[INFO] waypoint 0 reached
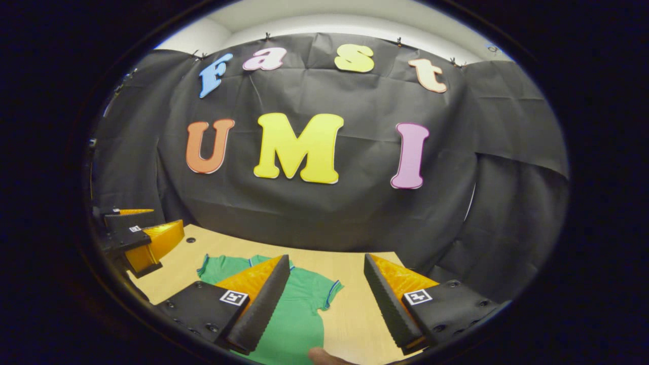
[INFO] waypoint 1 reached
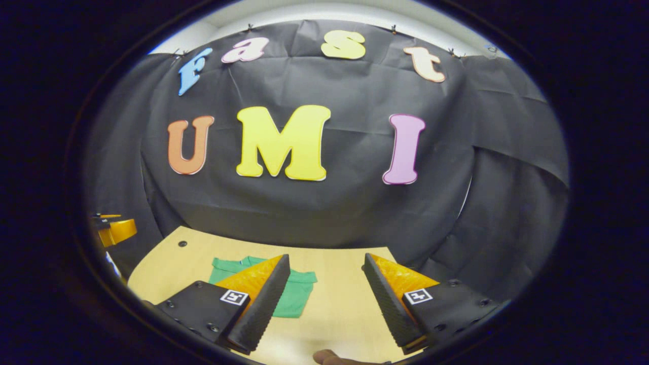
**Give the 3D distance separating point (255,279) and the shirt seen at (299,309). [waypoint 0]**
~40.9 cm

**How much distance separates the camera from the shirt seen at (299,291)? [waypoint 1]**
Approximately 43.3 cm.

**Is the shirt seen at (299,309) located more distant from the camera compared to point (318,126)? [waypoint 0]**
no

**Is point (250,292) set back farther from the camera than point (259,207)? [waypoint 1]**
no

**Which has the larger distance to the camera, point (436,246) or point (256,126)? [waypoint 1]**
Point (436,246) is further.

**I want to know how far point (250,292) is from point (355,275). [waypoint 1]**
Close to 58.2 cm.

